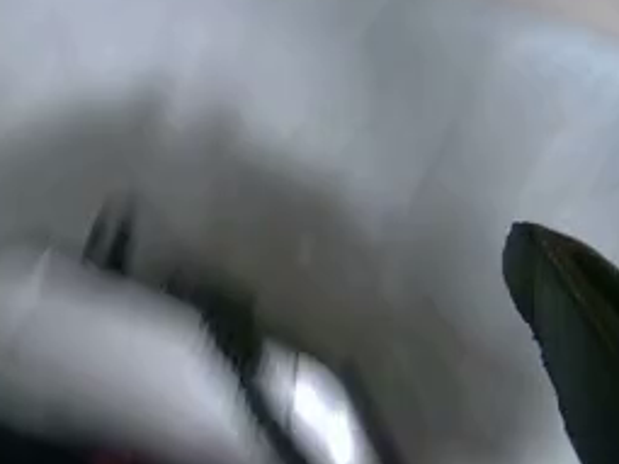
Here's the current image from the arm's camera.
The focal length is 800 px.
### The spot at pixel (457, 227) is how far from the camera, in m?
0.710 metres

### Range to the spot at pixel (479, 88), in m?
0.691 metres

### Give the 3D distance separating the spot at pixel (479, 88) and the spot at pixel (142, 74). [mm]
296 millimetres

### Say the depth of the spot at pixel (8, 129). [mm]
763 millimetres

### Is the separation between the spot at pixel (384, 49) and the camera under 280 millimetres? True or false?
false

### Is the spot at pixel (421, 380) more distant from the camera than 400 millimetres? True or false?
true

